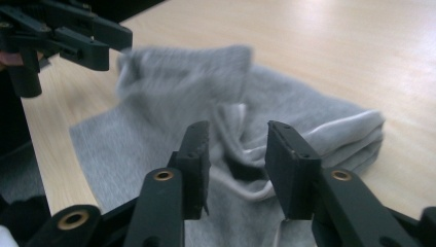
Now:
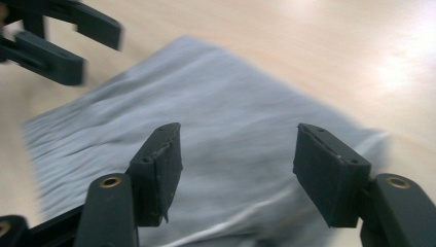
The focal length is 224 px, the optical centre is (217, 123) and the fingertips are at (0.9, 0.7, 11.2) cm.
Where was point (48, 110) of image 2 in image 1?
[90, 116]
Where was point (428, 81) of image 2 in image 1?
[425, 74]
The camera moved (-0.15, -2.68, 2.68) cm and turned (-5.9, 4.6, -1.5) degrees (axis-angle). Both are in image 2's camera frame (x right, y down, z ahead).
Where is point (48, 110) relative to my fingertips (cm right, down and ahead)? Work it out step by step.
Match in image 1: (90, 116)
Lens distortion: small
With the camera's turn undone = (90, 116) rotated by (5.9, -4.6, 1.5) degrees = (64, 88)
Disparity in y = 88 - 110 = -22 px
Pixels from centre = 88 - 123 = -35 px
Depth = (focal length * move down - pixels from centre * move ahead) / disparity = (224 * (-2.68) - (-35) * 2.68) / (-22) = (-600.32 - (-93.8)) / (-22) = -506.52 / (-22) = 23.0 cm
Right of the camera: about -17.5 cm
Down from the camera: about -1.3 cm
From the fingertips = (right, down, depth) - fingertips = (-17.5, -1.3, 23.0) - (0.9, 0.7, 11.2) = (-18.4, -2.0, 11.8) cm
Between the fingers? no
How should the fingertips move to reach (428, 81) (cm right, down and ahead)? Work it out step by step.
Match in image 1: (425, 74)
Lens distortion: small
With the camera's turn undone = (425, 74) rotated by (5.9, -4.6, 1.5) degrees = (400, 59)
Disparity in x = 400 - 428 = -28 px
Pixels from centre = 400 - 217 = 183 px
Depth = (focal length * move right - pixels from centre * move ahead) / disparity = (224 * (-0.15) - 183 * 2.68) / (-28) = (-33.6 - 490.44) / (-28) = -524.04 / (-28) = 18.7 cm
Right of the camera = (x - centre x) * depth / focal length = (428 - 217) * 18.7 / 224 = 17.6 cm
Down from the camera = (y - centre y) * depth / focal length = (81 - 123) * 18.7 / 224 = -3.5 cm
From the fingertips = (right, down, depth) - fingertips = (17.6, -3.5, 18.7) - (0.9, 0.7, 11.2) = (16.7, -4.2, 7.5) cm
Between the fingers? no
